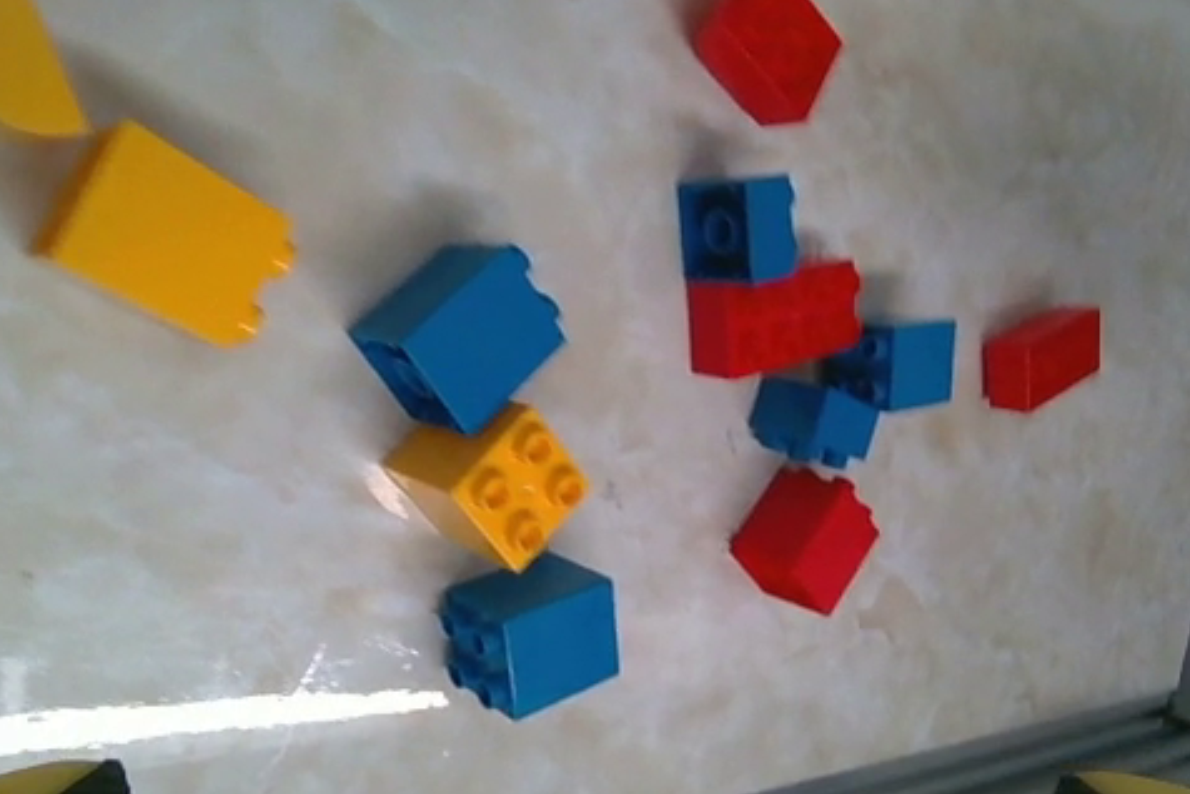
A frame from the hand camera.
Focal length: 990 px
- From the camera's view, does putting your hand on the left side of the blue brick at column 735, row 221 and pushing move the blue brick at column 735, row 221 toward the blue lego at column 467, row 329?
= no
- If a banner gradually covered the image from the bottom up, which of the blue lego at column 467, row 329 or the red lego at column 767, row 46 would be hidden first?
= the blue lego
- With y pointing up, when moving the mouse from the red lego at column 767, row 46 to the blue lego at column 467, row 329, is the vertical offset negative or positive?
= negative
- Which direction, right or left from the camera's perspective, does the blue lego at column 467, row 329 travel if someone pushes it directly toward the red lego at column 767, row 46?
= right
